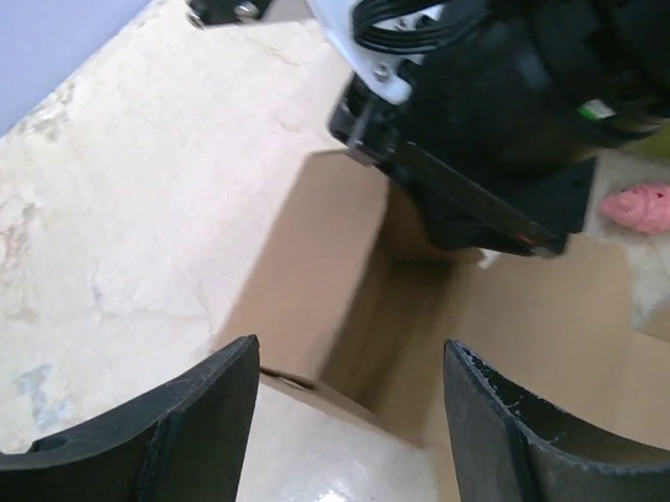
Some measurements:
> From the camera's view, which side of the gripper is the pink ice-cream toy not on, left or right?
left
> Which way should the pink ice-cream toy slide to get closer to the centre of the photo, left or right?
left
